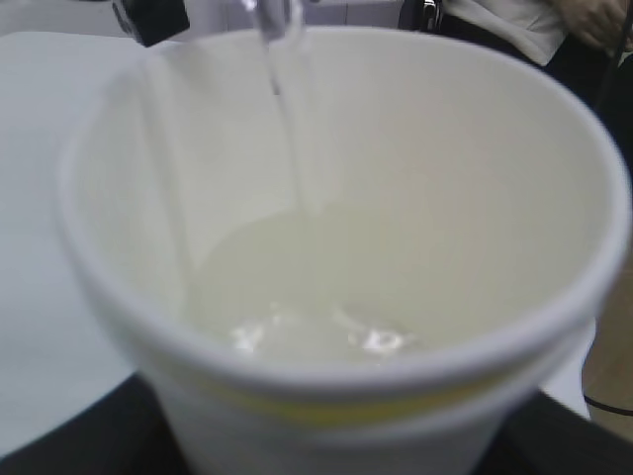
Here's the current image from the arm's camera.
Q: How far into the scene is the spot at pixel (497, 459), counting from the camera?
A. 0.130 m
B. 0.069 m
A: B.
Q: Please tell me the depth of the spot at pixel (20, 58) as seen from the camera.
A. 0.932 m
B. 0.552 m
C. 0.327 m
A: B.
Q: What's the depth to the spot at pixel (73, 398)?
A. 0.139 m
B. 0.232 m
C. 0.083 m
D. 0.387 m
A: B.
